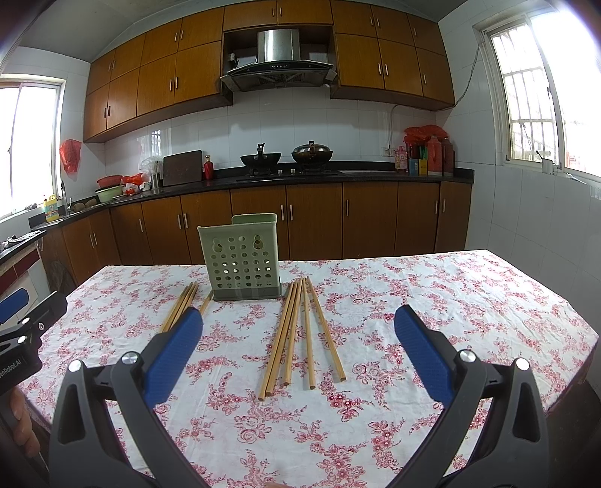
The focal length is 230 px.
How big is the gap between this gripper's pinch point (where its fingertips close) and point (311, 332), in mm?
208

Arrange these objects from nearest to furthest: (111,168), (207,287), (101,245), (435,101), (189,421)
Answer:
(189,421)
(207,287)
(101,245)
(435,101)
(111,168)

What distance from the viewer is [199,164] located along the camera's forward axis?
185.3 cm

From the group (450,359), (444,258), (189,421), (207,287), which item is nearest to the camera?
(450,359)

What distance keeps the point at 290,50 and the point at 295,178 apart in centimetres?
111.4

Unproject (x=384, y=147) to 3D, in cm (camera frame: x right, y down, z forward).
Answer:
(78.8, -91.0, 191.4)

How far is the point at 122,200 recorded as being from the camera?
149.6 centimetres

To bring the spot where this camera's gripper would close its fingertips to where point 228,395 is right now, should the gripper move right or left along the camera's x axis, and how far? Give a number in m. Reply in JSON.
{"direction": "left", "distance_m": 0.080}

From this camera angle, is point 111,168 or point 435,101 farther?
point 111,168

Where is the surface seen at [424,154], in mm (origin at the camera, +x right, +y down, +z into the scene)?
(1119, -815, 1737)

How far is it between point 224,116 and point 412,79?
66.11 inches

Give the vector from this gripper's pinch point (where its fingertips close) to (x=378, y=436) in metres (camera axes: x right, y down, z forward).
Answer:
(0.074, 0.146, 0.025)

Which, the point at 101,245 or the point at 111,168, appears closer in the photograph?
the point at 101,245

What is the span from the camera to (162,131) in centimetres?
176.8

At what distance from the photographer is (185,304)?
37.6 centimetres

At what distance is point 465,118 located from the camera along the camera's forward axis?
4.487 ft

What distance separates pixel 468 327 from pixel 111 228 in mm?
2218

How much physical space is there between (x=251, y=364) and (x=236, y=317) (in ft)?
0.35

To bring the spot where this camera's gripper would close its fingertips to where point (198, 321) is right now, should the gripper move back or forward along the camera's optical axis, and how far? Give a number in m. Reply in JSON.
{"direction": "back", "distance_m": 0.024}

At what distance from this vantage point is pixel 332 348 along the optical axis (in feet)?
0.91

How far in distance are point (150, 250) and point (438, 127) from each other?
9.093 ft

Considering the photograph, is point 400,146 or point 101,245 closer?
point 101,245

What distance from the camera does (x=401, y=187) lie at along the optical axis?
1487mm

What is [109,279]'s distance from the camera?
45.4cm

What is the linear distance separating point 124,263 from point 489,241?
9.963ft

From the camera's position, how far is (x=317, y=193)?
1488mm

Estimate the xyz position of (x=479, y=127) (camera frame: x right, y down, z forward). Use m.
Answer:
(1.428, -0.936, 1.228)
